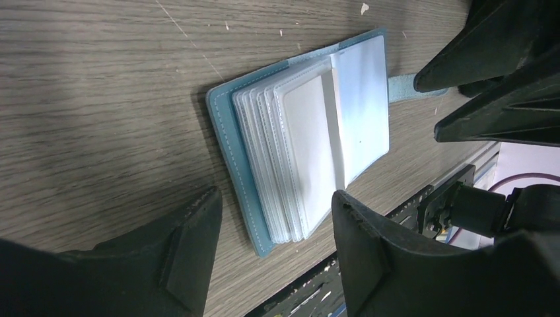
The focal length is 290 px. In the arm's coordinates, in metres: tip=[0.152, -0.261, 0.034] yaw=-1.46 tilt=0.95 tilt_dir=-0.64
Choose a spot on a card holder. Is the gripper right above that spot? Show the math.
Card holder: pixel (226, 135)
Where the gripper would land: (264, 190)
Offset right in the image ≈ -0.020 m
Offset up in the image ≈ 0.031 m
Image right, in the arm's axes = (cos(yaw), sin(yaw)) = (cos(-1.46), sin(-1.46)) = (0.111, -0.994)
Image up, in the arm's axes = (-sin(yaw), cos(yaw)) = (0.994, 0.111)
Move = offset right · image right + offset up · image up = -0.020 · (0.111, -0.994) + 0.031 · (0.994, 0.111) = (0.029, 0.023) m
New position = tip + move = (0.152, -0.261) + (0.029, 0.023) = (0.181, -0.238) m
Length of the move = √(0.029² + 0.023²) = 0.037 m
Lined up (within 0.02 m)? 0.037 ≥ 0.02, so no
